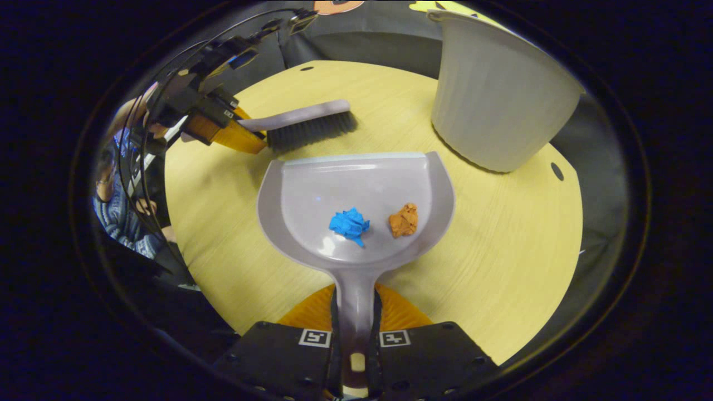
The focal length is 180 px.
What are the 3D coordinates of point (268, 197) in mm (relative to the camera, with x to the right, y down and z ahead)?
(-93, -8, 170)

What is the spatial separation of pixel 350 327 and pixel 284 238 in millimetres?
109

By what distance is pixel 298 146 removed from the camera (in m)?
0.236

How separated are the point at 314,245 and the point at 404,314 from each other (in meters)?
0.110

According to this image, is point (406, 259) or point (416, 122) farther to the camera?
point (416, 122)

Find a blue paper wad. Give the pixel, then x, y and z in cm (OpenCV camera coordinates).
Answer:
(350, 223), at (-0.7, 1.9, 16.2)

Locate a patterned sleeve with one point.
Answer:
(120, 223)

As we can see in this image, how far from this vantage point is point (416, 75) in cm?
38.6

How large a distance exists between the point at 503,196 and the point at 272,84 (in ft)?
2.270

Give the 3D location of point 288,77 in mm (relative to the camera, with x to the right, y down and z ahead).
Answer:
(-231, -488, 416)

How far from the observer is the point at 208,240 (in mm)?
178

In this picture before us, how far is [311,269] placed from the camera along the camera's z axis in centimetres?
16.2

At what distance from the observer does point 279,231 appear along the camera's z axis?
16.1 cm

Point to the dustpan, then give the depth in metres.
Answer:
[356, 195], 0.187 metres

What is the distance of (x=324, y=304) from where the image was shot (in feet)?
0.329

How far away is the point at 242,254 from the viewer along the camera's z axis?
0.170 m

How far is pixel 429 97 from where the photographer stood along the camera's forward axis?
0.988ft

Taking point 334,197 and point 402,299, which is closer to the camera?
point 402,299

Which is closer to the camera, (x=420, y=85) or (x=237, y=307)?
(x=237, y=307)

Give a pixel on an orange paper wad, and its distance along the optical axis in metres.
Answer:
(404,219), 0.165 metres

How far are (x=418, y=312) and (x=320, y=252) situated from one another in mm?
108
